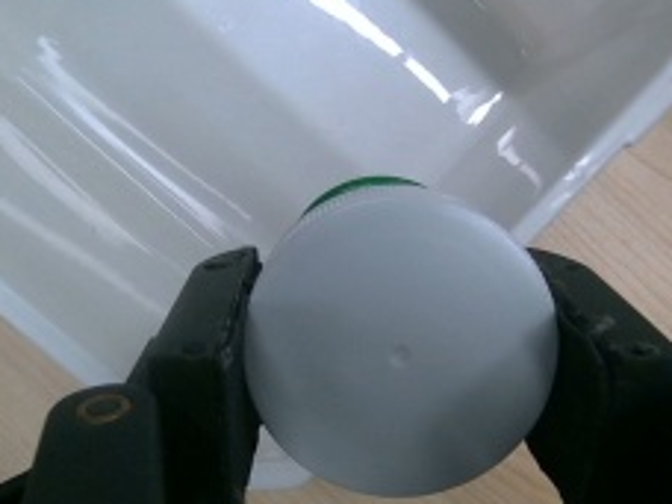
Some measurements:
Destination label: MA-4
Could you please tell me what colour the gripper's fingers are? The gripper's fingers are black.
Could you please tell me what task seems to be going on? Picking up or placing an object
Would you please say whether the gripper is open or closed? Closed around an object
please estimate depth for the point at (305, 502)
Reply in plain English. Depth: 11.5 inches.
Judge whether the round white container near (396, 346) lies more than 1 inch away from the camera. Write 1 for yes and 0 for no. 1
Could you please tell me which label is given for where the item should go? The item should go to the place labelled MA-4.
